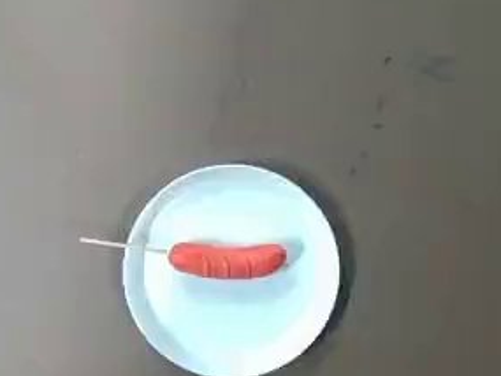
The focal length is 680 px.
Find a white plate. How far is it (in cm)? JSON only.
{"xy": [218, 327], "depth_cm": 60.2}
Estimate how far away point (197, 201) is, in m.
0.588
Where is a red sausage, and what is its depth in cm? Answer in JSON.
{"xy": [203, 260], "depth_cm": 56.8}
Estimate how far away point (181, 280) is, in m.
0.598
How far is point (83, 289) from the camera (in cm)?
60.6
